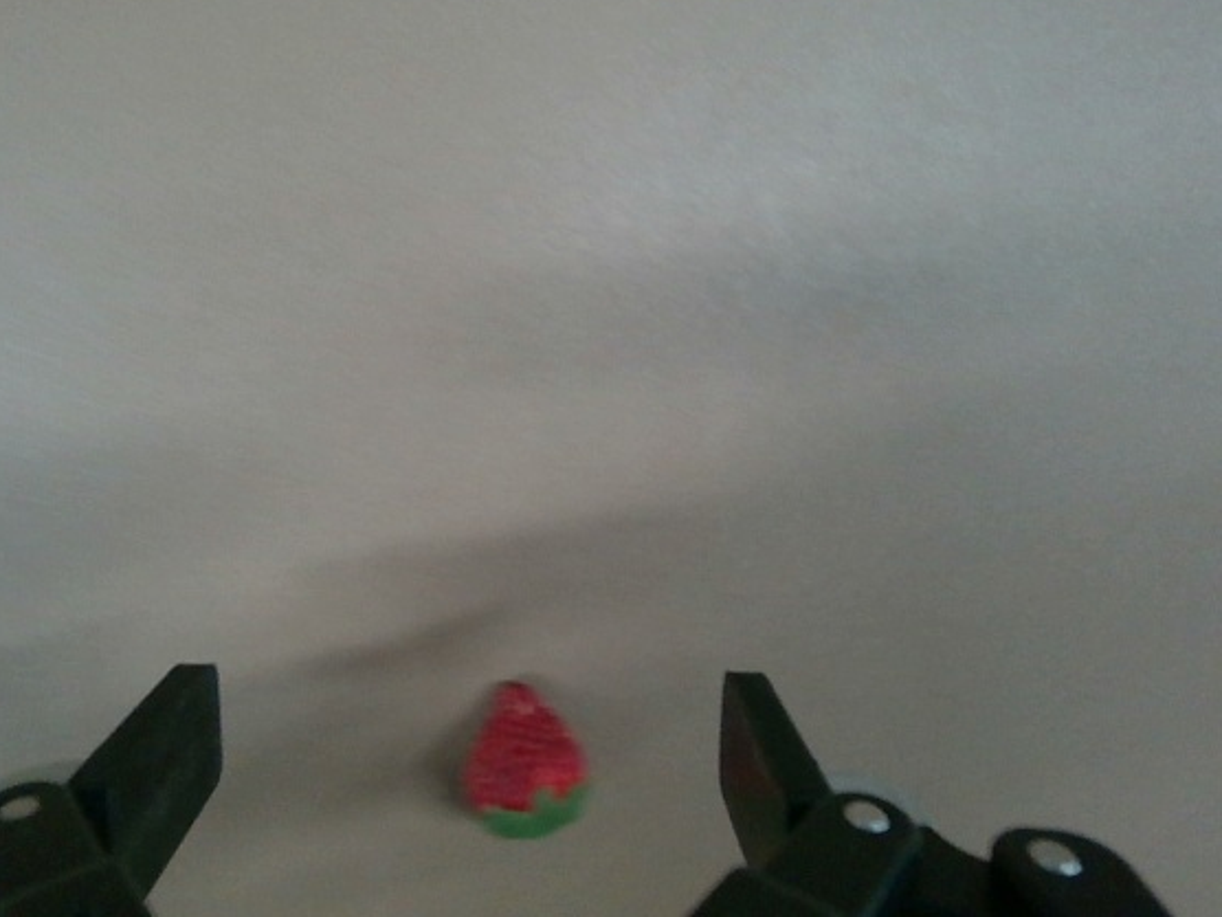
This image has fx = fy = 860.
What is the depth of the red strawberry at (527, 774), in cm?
20.8
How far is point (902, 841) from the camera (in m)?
0.100
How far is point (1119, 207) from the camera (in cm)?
25.4
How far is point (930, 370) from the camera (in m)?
0.247
